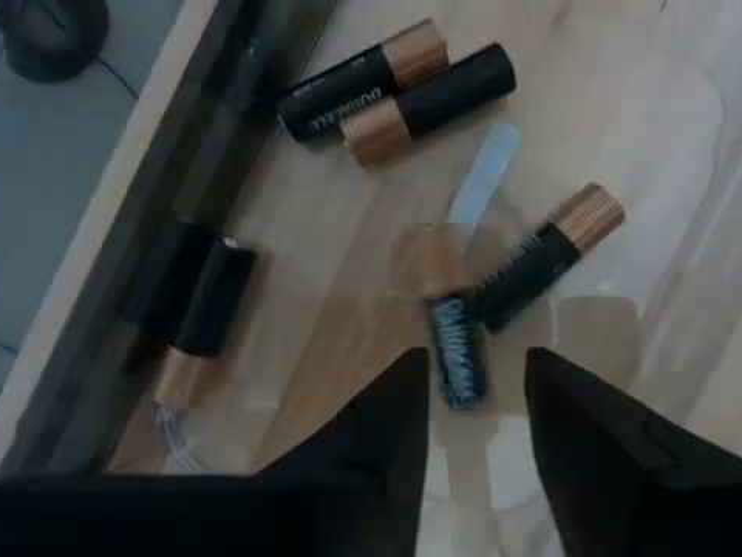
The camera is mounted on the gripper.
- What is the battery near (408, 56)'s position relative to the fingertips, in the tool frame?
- You'd move 1.5 cm left, 6.6 cm up and 4.7 cm forward.
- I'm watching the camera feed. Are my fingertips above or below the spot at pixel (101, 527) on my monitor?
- The fingertips appear above the spot at pixel (101, 527) in the frame.
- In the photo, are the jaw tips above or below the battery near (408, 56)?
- The jaw tips appear below the battery near (408, 56) in the photo.
